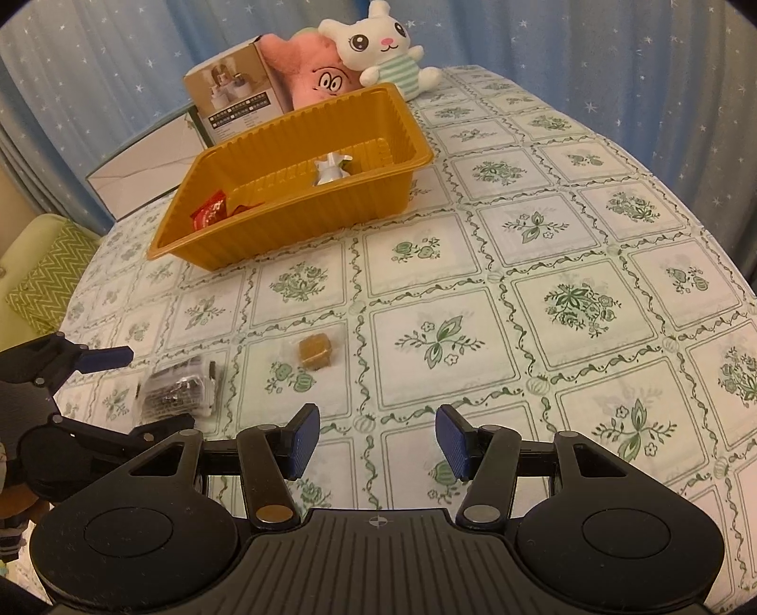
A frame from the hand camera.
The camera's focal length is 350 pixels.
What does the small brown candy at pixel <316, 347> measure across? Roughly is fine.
~2 cm
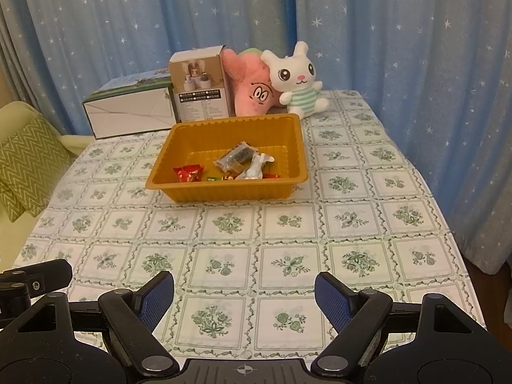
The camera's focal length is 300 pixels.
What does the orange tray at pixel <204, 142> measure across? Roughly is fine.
~27 cm
